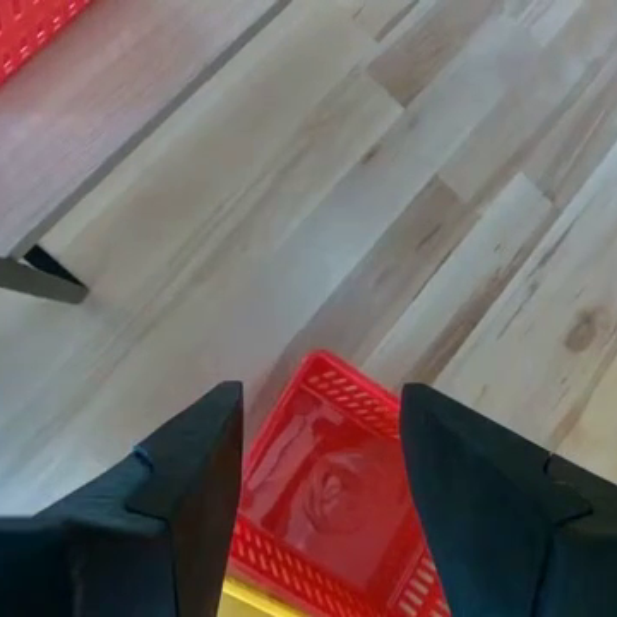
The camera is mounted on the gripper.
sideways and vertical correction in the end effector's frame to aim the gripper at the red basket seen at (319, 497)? Right 0.5 in; down 6.4 in
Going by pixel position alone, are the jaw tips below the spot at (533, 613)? No
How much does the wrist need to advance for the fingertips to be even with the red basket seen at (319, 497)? Approximately 7.0 in
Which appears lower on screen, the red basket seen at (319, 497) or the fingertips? The red basket seen at (319, 497)
